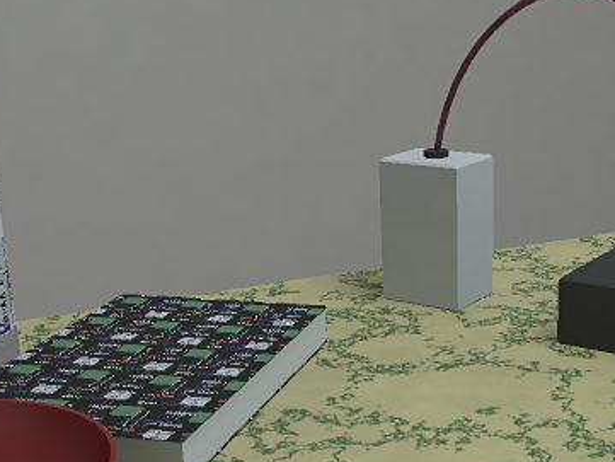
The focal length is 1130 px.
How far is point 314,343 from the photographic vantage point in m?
0.830

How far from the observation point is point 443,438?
2.201 ft

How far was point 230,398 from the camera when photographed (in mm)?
688

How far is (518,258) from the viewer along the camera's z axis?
105.7 centimetres

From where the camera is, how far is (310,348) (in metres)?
0.823

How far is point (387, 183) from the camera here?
92.3 centimetres

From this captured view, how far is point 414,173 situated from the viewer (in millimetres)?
904

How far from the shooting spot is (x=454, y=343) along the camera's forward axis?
83.6cm

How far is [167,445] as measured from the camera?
629 millimetres
